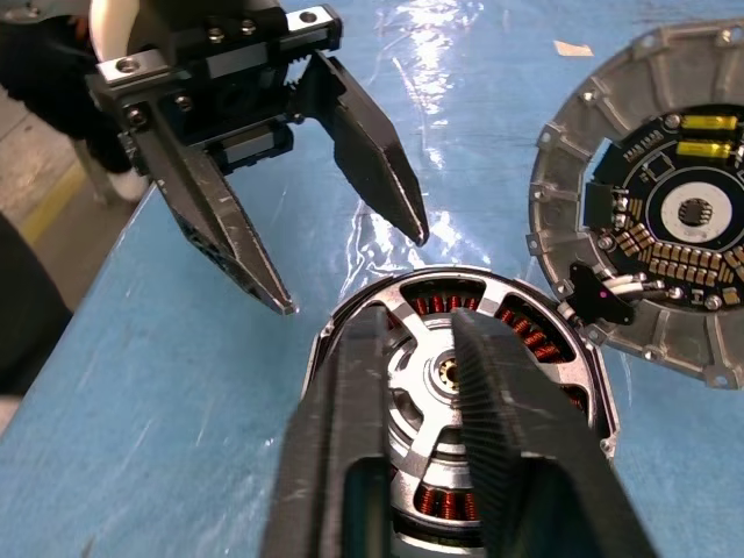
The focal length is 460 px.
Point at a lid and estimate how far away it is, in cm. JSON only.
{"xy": [636, 186], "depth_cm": 12.3}
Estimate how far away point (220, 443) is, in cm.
16.9
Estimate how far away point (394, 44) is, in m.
0.381
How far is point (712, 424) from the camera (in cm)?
15.6
